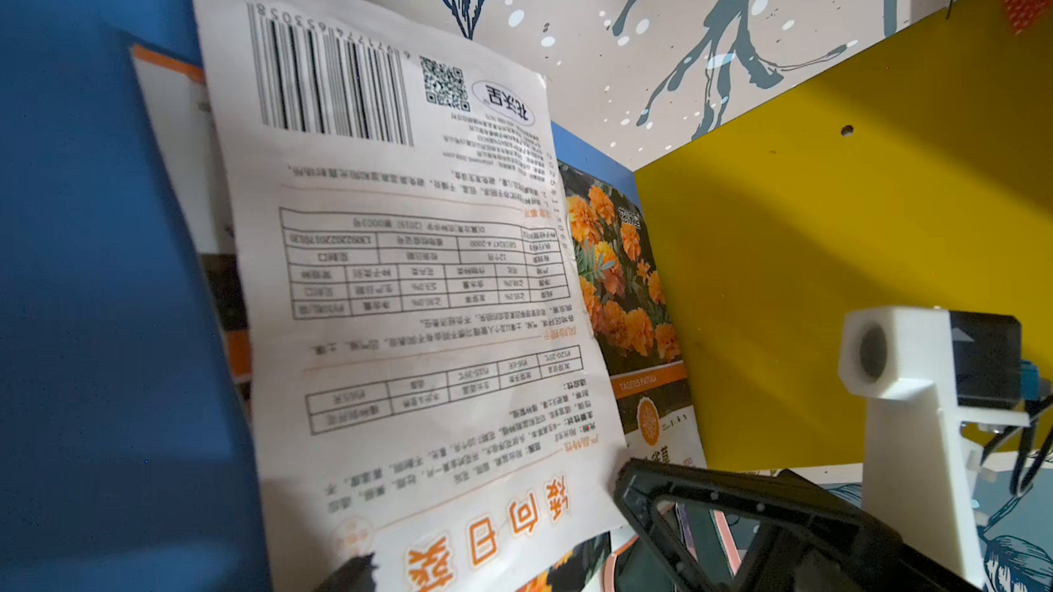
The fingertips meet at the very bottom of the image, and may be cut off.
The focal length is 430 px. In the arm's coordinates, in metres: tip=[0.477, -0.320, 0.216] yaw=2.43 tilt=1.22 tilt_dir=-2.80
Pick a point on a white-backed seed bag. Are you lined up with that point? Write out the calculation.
White-backed seed bag: at (412, 285)
Spot straight below the gripper: (456, 571)
Offset right in the picture ≈ -0.030 m
Offset up in the picture ≈ 0.070 m
Picture right, in the arm's axes = (cos(yaw), sin(yaw)) = (cos(2.43), sin(2.43)) = (-0.757, 0.653)
Picture up, in the arm's axes = (-sin(yaw), cos(yaw)) = (-0.653, -0.757)
Move = offset right × picture right + offset up × picture up = -0.030 × (-0.757, 0.653) + 0.070 × (-0.653, -0.757) = (-0.023, -0.073) m
Target = tip + move = (0.477, -0.320) + (-0.023, -0.073) = (0.454, -0.393) m
Length of the move = √((-0.023)² + (-0.073)²) = 0.077 m
Lined up (within 0.02 m)? 0.077 ≥ 0.02, so no
